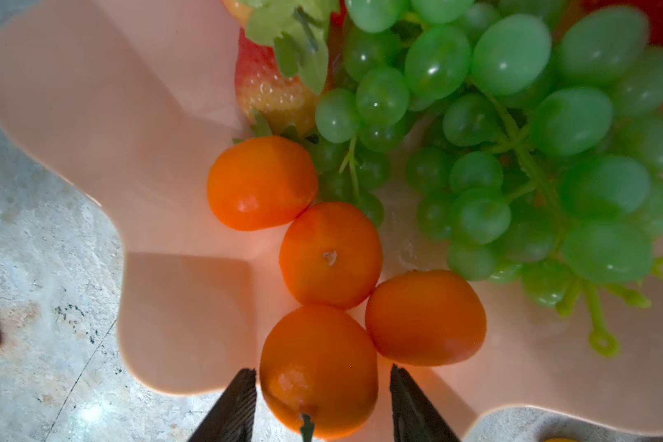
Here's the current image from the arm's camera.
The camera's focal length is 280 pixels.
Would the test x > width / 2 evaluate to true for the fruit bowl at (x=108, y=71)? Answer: no
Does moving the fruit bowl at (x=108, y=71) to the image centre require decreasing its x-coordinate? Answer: no
